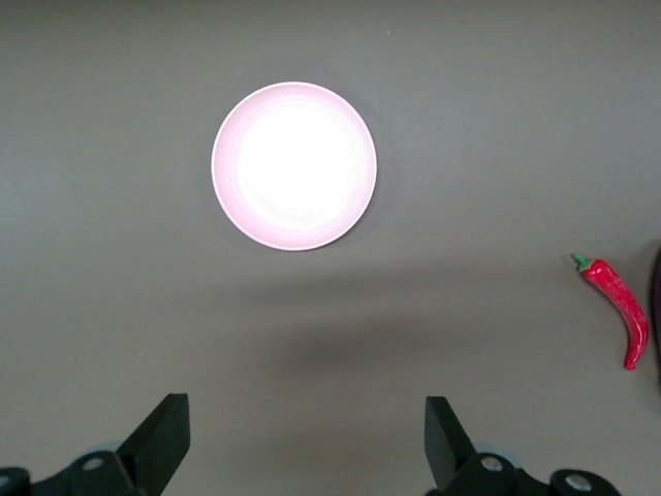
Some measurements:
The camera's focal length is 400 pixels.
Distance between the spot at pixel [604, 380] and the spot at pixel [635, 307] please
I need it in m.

0.107 m

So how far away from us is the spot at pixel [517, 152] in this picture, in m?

0.489 m

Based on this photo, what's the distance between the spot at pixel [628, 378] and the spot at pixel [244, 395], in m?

0.507 m

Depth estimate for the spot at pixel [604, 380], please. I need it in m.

0.521 m

